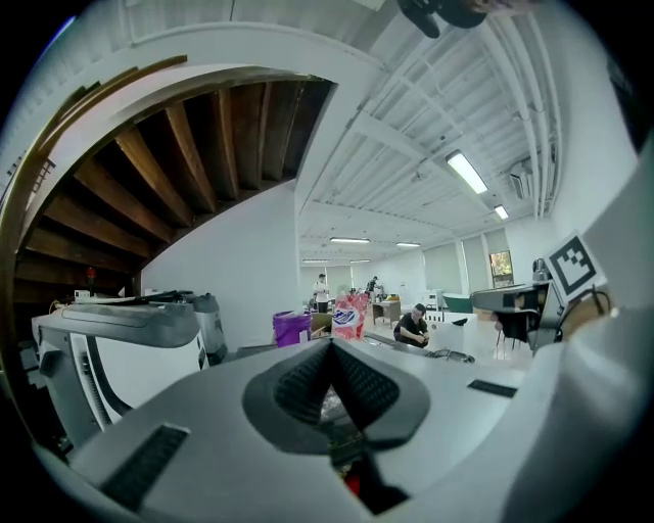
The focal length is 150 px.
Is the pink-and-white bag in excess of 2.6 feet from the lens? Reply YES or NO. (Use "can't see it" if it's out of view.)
NO
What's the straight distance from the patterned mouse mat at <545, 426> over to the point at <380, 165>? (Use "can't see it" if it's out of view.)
can't see it
